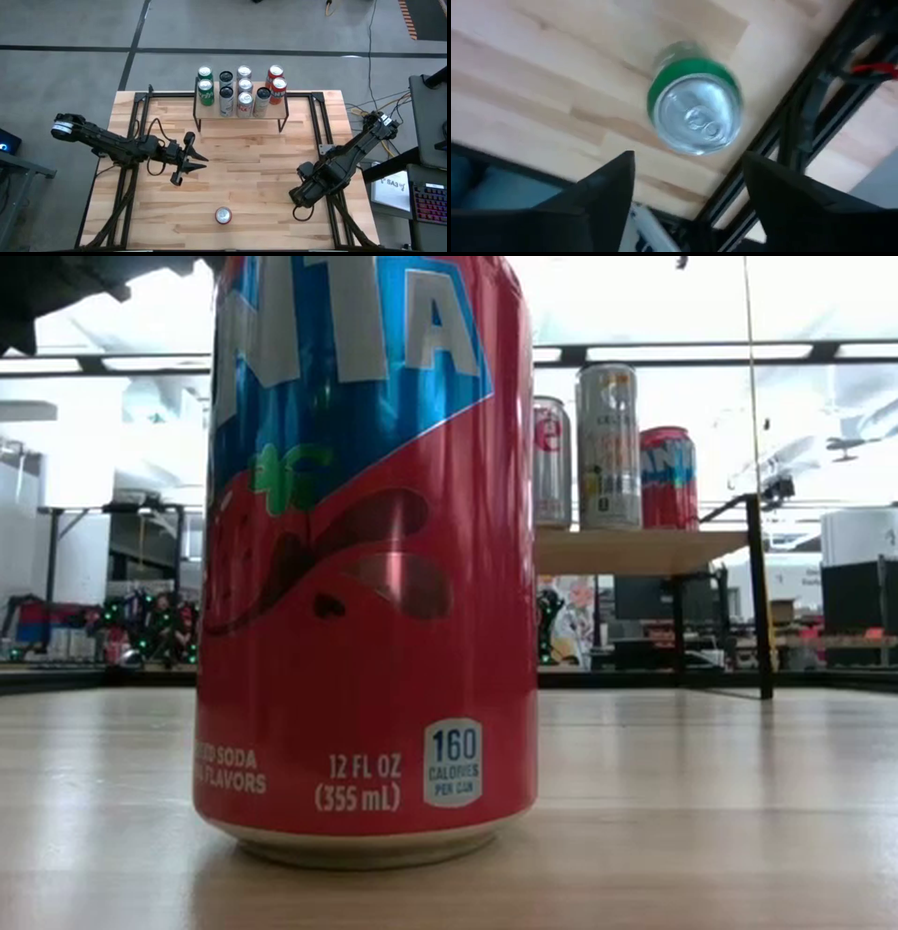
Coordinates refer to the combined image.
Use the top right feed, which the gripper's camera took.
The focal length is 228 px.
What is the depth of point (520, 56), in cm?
23.7
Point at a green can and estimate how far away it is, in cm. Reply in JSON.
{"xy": [694, 105], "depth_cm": 13.5}
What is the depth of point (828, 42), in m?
0.231
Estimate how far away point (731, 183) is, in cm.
30.7
